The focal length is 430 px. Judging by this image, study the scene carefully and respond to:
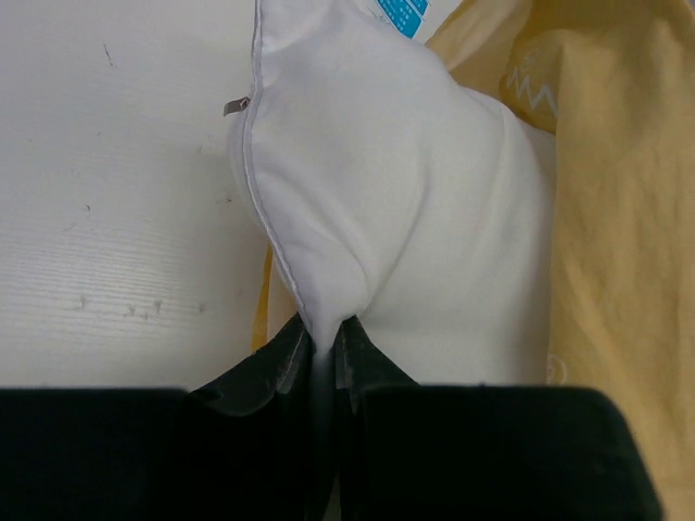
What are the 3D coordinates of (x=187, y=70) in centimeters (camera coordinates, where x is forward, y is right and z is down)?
(33.2, -12.3, -15.6)

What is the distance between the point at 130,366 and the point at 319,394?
231 mm

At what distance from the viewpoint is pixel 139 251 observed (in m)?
0.299

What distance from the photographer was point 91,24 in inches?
12.15

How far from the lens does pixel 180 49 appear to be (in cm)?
33.3

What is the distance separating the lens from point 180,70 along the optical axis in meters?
0.330

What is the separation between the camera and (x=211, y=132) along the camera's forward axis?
0.333 meters

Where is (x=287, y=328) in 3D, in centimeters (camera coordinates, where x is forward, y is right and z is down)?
(12.0, -1.6, 1.7)

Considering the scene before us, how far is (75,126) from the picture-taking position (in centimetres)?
29.4

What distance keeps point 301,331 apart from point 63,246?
0.790ft

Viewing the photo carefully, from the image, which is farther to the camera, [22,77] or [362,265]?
[22,77]

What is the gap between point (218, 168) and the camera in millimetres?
331

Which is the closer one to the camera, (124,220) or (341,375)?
(341,375)

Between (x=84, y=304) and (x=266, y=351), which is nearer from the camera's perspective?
(x=266, y=351)

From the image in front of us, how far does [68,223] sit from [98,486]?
0.308 m

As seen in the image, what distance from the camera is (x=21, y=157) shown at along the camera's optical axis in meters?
0.278

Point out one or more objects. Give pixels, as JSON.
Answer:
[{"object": "pillow", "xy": [402, 195]}, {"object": "small blue tag", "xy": [404, 14]}]
